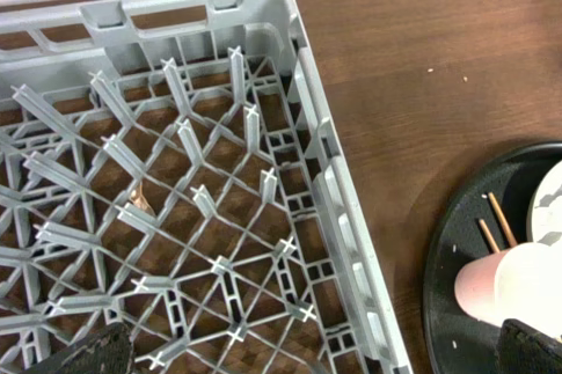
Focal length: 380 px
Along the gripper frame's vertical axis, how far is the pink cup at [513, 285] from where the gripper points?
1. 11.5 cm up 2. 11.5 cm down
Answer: 2. 11.5 cm down
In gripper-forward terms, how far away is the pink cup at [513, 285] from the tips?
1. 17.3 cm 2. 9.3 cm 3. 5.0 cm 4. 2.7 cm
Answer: 1. 17.3 cm
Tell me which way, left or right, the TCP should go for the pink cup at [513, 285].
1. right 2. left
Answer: 1. right
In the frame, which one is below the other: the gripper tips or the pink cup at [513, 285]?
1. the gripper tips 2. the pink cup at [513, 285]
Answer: 1. the gripper tips
